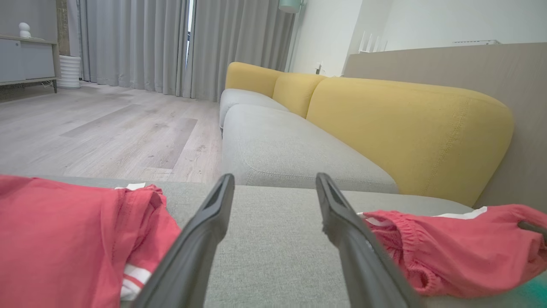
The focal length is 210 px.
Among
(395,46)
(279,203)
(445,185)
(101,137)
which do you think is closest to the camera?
(279,203)

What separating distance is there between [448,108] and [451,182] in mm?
240

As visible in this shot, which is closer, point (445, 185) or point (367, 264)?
point (367, 264)

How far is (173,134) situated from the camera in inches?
63.49

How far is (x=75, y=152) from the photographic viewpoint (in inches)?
42.29

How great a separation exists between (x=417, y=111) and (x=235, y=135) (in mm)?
677

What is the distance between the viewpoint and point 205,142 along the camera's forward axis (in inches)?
62.76

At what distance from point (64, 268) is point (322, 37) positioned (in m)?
2.591

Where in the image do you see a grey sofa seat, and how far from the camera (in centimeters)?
[290, 149], 67.9 centimeters

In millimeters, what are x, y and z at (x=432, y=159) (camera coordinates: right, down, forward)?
(510, -16, 665)

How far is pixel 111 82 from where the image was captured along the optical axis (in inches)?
114.86

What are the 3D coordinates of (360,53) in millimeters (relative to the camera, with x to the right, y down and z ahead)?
(699, -896, 1667)

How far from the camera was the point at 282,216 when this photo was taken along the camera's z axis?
0.314m

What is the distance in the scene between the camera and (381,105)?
2.931 ft

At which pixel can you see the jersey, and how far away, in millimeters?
[64, 239], 140 millimeters

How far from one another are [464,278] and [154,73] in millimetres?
3716

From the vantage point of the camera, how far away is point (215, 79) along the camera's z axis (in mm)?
3249

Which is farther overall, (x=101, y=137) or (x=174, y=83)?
(x=174, y=83)

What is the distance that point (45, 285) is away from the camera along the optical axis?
0.392 ft

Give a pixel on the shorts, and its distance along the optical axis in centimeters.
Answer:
(453, 247), 21.5 centimeters
